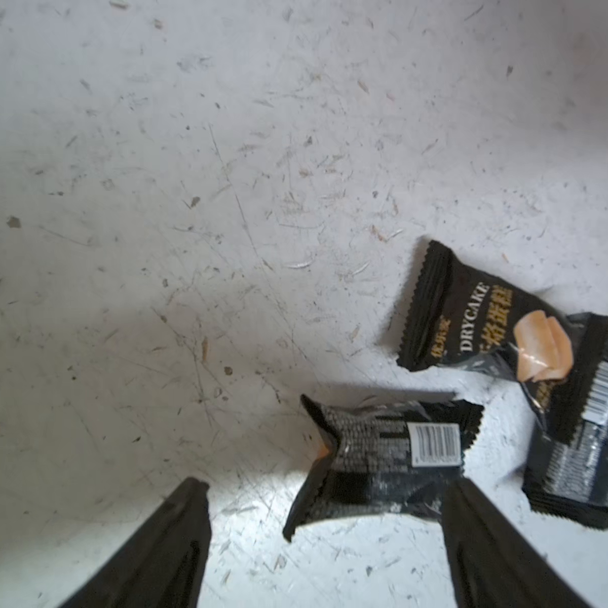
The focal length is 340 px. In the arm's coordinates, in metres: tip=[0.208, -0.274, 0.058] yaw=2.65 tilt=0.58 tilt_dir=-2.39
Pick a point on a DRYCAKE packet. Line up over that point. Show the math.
DRYCAKE packet: pixel (470, 320)
Going straight down, the gripper lands at: (304, 438)
Gap right in the picture ~ 0.064 m
Gap up in the picture ~ 0.047 m
Picture right, in the arm's axes = (cos(yaw), sin(yaw)) = (cos(2.65), sin(2.65)) = (-0.882, 0.472)
Picture up, in the arm's axes = (-sin(yaw), cos(yaw)) = (-0.472, -0.882)
Move = gap right * picture right + gap up * picture up = 0.064 * (-0.882, 0.472) + 0.047 * (-0.472, -0.882) = (-0.079, -0.011) m
Goal = tip + move = (0.208, -0.274) + (-0.079, -0.011) = (0.129, -0.285) m
Distance to move = sqrt((-0.079)**2 + (-0.011)**2) = 0.080 m
Lined up to begin with (within 0.02 m)? 0.080 >= 0.02, so no
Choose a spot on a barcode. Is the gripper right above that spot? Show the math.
Barcode: pixel (435, 444)
Going straight down, the gripper lands at: (304, 438)
Gap right in the picture ~ 0.051 m
Gap up in the picture ~ 0.000 m
Picture right, in the arm's axes = (cos(yaw), sin(yaw)) = (cos(2.65), sin(2.65)) = (-0.882, 0.472)
Picture up, in the arm's axes = (-sin(yaw), cos(yaw)) = (-0.472, -0.882)
Move = gap right * picture right + gap up * picture up = 0.051 * (-0.882, 0.472) + 0.000 * (-0.472, -0.882) = (-0.045, 0.024) m
Goal = tip + move = (0.208, -0.274) + (-0.045, 0.024) = (0.163, -0.250) m
Distance to move = sqrt((-0.045)**2 + 0.024**2) = 0.051 m
Lined up (within 0.02 m)? 0.051 >= 0.02, so no
